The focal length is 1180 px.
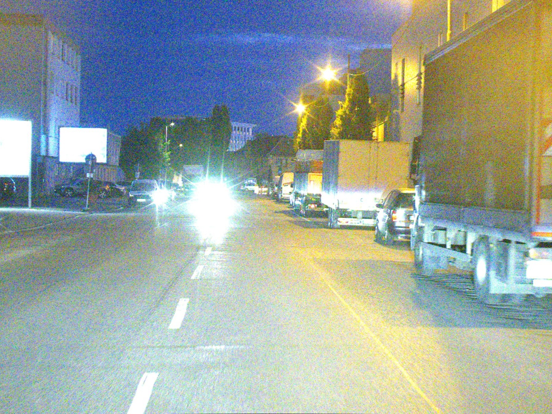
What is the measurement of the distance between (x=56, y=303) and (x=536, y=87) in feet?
21.3

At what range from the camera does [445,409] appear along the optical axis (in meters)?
8.13

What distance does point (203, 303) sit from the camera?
15.0 meters

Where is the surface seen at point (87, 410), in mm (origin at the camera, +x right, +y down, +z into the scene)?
(-1243, 1333, 7795)

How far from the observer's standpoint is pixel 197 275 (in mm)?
19374

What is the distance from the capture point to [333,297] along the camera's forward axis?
1634 centimetres

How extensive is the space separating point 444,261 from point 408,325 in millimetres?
7924

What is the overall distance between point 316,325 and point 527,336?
2239 mm

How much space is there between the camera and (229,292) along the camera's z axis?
16.6m

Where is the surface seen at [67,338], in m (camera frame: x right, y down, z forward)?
(-2.02, 1.27, 11.43)

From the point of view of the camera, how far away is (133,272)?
790 inches

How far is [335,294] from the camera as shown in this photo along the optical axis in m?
16.7

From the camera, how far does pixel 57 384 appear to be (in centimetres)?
890

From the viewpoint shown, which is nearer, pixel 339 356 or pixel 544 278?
pixel 339 356

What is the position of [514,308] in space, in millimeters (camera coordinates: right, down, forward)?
(3147, 1330, 15622)

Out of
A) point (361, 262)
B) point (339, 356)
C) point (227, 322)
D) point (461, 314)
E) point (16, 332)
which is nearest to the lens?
point (339, 356)

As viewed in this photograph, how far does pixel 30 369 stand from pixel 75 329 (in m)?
2.64

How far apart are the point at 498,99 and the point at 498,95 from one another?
2.1 inches

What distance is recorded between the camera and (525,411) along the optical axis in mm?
8085

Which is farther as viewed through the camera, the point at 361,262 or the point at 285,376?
the point at 361,262

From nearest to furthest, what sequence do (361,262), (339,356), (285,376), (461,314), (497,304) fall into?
1. (285,376)
2. (339,356)
3. (461,314)
4. (497,304)
5. (361,262)

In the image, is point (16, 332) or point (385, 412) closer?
point (385, 412)

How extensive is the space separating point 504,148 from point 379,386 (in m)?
7.11
